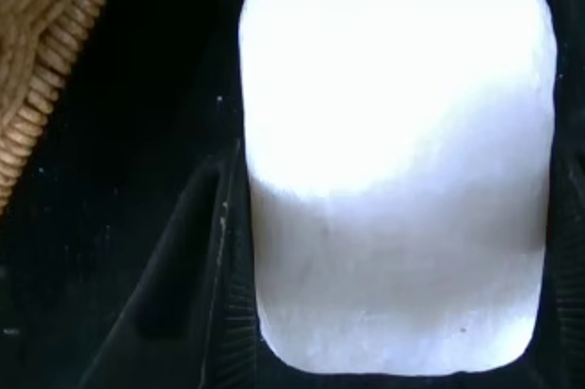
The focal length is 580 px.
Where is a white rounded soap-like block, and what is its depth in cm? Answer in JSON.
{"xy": [399, 48], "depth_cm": 9.9}
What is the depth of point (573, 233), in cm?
9.4
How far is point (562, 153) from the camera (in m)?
0.102
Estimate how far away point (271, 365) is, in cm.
14.6
